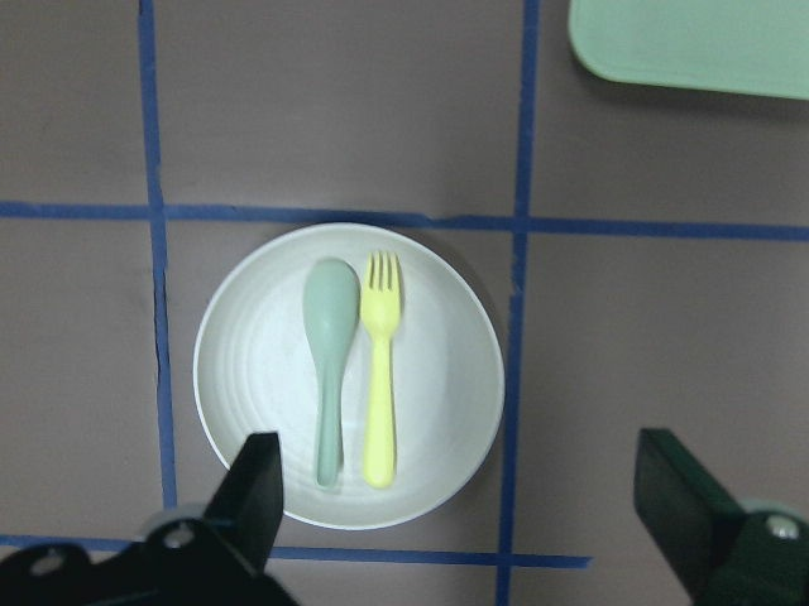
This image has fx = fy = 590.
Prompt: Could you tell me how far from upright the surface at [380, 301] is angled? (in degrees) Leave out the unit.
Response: 87

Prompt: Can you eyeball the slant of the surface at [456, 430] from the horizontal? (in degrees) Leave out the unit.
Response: 2

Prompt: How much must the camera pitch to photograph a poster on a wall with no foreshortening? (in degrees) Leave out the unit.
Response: 79

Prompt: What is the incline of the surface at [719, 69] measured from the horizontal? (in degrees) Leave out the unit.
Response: 5

